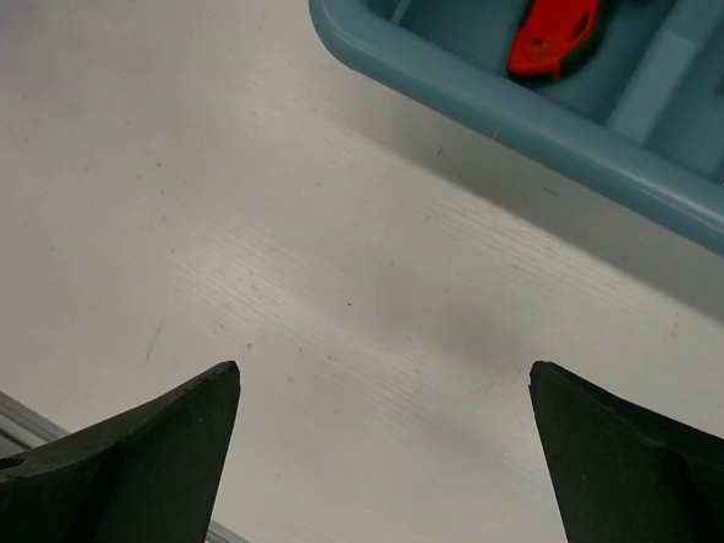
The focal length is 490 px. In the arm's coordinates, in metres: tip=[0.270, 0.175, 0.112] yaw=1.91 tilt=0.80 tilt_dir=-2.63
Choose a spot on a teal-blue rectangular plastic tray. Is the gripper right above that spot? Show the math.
Teal-blue rectangular plastic tray: at (644, 126)
Where the gripper would land: (422, 327)
Gap right in the picture ≈ 0.098 m
Gap up in the picture ≈ 0.091 m
Picture right, in the arm's axes = (cos(yaw), sin(yaw)) = (cos(1.91), sin(1.91)) = (-0.333, 0.943)
Picture up, in the arm's axes = (-sin(yaw), cos(yaw)) = (-0.943, -0.333)
Move = gap right × picture right + gap up × picture up = 0.098 × (-0.333, 0.943) + 0.091 × (-0.943, -0.333) = (-0.118, 0.062) m
New position = tip + move = (0.270, 0.175) + (-0.118, 0.062) = (0.152, 0.237) m
Length of the move = √((-0.118)² + 0.062²) = 0.133 m
Lined up (within 0.02 m)? 0.133 ≥ 0.02, so no
